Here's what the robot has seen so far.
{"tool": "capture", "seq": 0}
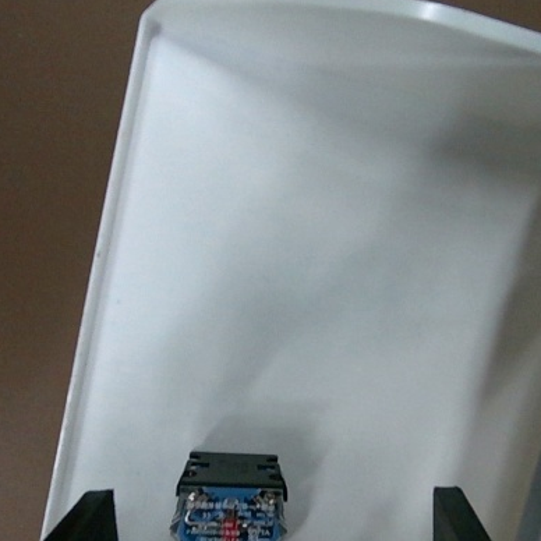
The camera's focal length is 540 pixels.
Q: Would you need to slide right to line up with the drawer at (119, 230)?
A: Nope
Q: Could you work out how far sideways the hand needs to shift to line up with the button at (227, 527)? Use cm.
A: Left by 1.5 cm
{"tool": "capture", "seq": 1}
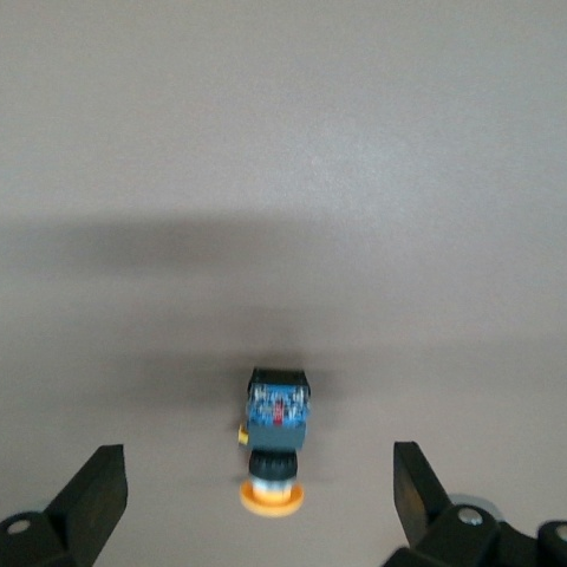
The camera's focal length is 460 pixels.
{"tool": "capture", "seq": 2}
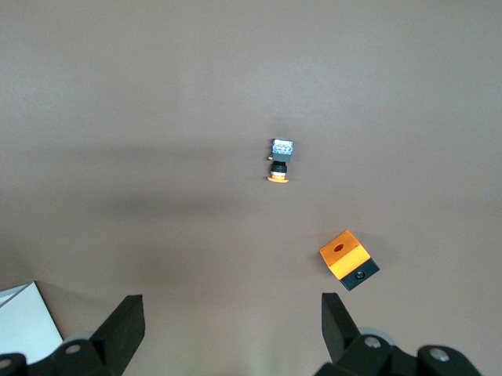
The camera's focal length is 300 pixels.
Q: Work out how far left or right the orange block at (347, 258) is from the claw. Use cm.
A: Right by 18.1 cm
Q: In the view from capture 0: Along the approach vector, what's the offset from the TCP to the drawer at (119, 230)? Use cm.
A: ~2.9 cm
